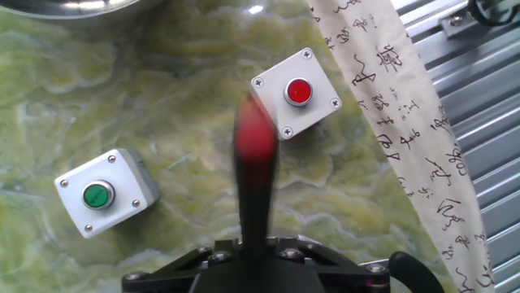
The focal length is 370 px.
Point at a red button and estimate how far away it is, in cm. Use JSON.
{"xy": [298, 93], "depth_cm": 37.2}
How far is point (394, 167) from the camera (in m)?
0.477
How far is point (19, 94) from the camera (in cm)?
43.8
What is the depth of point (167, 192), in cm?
45.2
